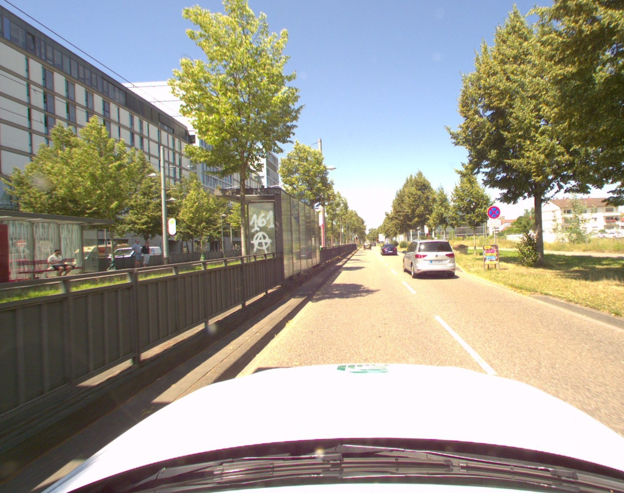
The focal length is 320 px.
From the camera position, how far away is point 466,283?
1144 centimetres

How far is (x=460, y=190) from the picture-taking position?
86.4 ft

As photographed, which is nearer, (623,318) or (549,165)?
(623,318)

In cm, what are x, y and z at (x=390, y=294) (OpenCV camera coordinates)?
(239, 141, 942)

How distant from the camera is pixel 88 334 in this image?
9.97ft

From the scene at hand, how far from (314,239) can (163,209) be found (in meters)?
30.9

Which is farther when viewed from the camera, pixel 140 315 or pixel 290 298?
pixel 290 298

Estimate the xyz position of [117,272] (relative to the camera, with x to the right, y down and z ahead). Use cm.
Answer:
(-179, 24, 336)

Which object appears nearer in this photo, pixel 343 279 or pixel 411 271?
pixel 411 271

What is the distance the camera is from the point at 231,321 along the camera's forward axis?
213 inches

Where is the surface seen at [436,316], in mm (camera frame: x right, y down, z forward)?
(2649, 1460, 6516)

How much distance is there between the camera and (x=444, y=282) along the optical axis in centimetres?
1148

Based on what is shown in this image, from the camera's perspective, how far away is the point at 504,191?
64.0ft

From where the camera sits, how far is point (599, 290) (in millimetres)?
7429

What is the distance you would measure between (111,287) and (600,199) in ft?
44.7

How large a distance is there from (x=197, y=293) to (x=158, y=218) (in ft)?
127

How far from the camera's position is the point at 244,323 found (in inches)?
233

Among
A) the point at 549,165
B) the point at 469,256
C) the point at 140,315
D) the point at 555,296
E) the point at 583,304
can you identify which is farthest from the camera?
the point at 469,256

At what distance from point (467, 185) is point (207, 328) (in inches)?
1060

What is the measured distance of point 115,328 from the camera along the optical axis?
3.31 meters

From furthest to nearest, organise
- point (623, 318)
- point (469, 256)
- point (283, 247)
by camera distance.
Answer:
point (469, 256), point (283, 247), point (623, 318)

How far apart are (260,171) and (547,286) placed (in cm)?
892

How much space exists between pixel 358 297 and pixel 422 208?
3952cm
